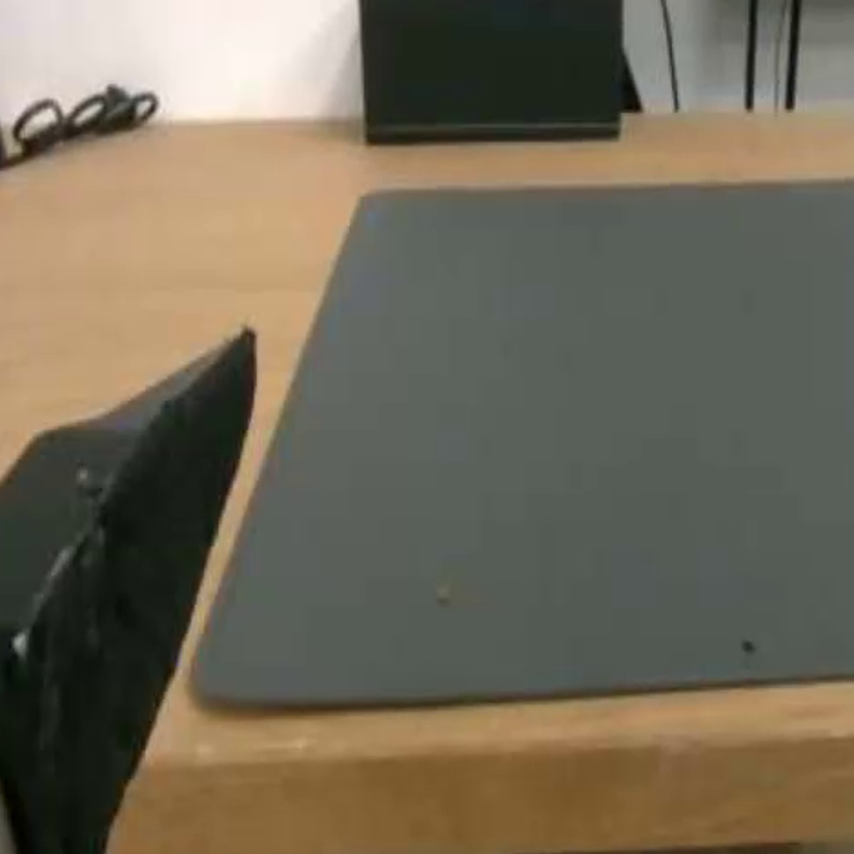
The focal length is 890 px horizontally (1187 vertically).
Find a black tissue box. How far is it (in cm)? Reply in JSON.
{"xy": [472, 55], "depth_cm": 68.0}
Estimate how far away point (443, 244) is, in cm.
46.8
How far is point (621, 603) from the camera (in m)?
0.228
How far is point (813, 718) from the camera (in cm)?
20.2
